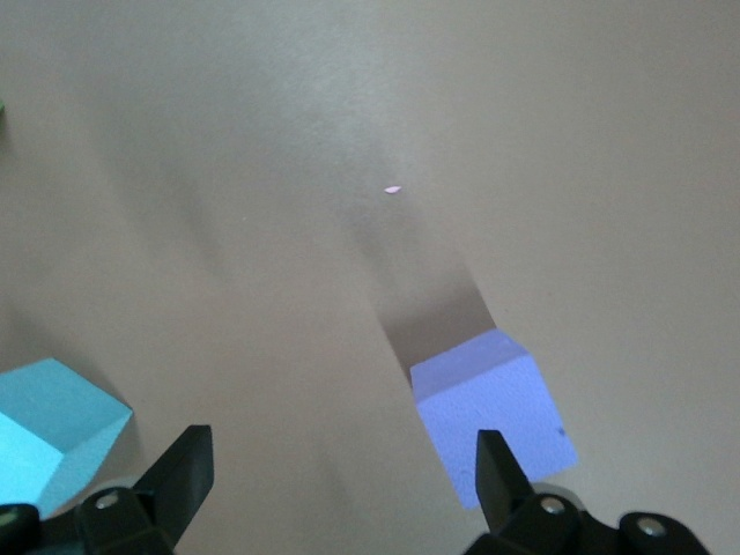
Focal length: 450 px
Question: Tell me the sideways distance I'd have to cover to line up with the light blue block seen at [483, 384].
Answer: Right 62 millimetres.

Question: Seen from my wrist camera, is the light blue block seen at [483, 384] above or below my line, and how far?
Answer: Up 11 millimetres.

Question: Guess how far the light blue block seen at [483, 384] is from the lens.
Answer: 209 millimetres.

